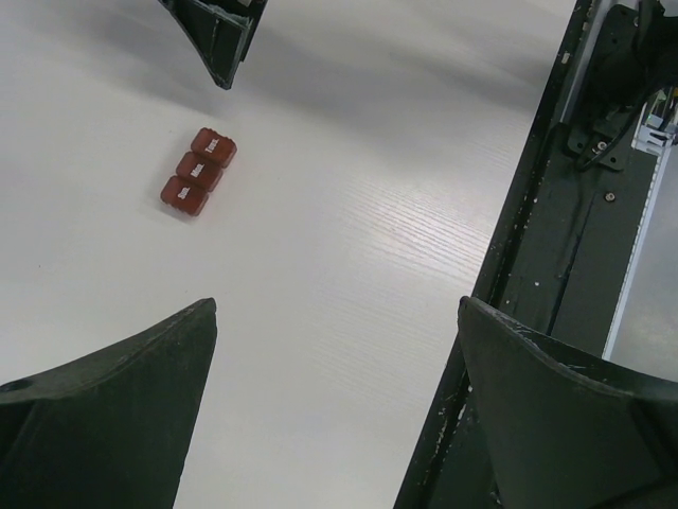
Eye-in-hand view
- What's the depth of the surface at (x=78, y=464) in this frame in mm? No need to be exact. Answer in a sentence.
- The distance between the camera and the surface at (x=78, y=464) comes out to 75 millimetres.
- From this vantage point, how far off is the surface at (x=396, y=111) in mm? No need to be exact. Answer in a sentence.
- In camera coordinates, the surface at (x=396, y=111) has a depth of 455 millimetres.
- Say the depth of the surface at (x=303, y=17). (Unit: mm) No need to be exact. Answer in a sentence.
- The camera is separated from the surface at (x=303, y=17) by 465 millimetres.
- In this picture, how far from the camera is the surface at (x=348, y=293) in mm? No need to be exact. Answer in a sentence.
- The picture puts the surface at (x=348, y=293) at a depth of 421 millimetres.
- How far back from the lens is the surface at (x=504, y=285) in mm? No need to be exact. Answer in a sentence.
- In camera coordinates, the surface at (x=504, y=285) has a depth of 432 millimetres.
- Report the depth value at the surface at (x=262, y=134). (Unit: mm) No need to be exact. Answer in a sentence.
- The surface at (x=262, y=134) has a depth from the camera of 441 millimetres.
- How far back from the lens is the surface at (x=267, y=40) in mm? No need to be exact. Tell me briefly.
- The surface at (x=267, y=40) sits 457 millimetres from the camera.
